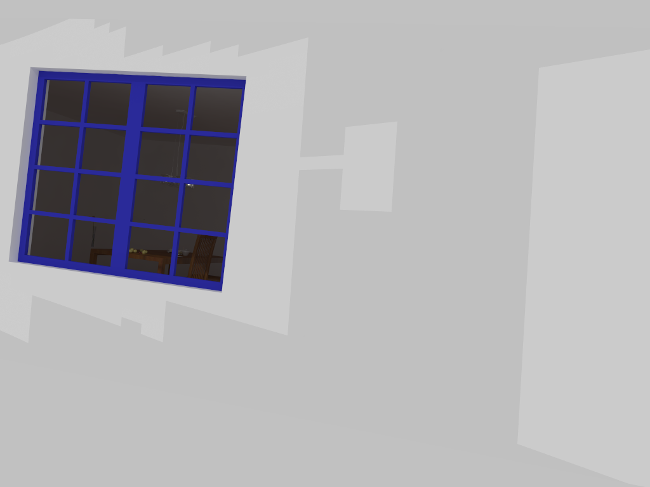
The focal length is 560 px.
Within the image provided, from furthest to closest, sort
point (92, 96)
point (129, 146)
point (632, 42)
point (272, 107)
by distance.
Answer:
1. point (92, 96)
2. point (129, 146)
3. point (272, 107)
4. point (632, 42)

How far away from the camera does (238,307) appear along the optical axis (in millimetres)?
3663

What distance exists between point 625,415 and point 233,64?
316 centimetres

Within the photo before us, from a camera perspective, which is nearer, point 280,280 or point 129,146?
point 280,280

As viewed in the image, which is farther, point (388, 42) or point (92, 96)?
point (92, 96)

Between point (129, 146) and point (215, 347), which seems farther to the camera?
point (129, 146)

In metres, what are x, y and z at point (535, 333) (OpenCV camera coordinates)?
(1.20, 0.51, 3.21)

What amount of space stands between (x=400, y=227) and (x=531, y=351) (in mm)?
1032

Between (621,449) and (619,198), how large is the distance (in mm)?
1379

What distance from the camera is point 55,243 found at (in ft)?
27.4

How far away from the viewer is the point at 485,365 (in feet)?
10.7

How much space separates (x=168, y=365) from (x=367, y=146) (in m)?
1.96

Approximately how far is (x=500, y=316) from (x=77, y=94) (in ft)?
18.4

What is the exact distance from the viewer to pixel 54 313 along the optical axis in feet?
13.2

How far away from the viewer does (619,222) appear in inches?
123

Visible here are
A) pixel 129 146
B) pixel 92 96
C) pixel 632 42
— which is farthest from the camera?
pixel 92 96

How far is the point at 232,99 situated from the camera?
594 centimetres

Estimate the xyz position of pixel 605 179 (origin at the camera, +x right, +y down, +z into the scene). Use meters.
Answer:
(1.56, -0.36, 3.14)

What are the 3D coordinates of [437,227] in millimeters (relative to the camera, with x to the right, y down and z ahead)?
(673, -93, 3360)

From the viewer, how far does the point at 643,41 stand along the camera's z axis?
122 inches

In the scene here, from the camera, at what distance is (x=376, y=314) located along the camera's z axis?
11.3 feet

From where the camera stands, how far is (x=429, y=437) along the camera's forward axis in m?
3.35

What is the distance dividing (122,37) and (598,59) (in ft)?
10.1
